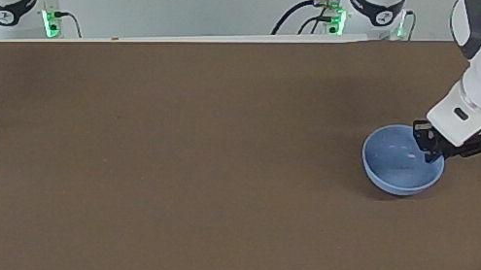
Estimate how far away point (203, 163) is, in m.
1.07
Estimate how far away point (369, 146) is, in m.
1.06
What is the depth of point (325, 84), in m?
1.19
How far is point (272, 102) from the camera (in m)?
1.16
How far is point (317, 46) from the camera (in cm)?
124.7
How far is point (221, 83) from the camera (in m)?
1.18
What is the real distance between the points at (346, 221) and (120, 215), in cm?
38.1
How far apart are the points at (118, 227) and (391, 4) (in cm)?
76.8
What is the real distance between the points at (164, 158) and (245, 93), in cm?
22.2
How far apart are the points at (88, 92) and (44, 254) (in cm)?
35.0
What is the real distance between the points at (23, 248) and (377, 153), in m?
0.63
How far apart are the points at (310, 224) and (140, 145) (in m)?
0.34
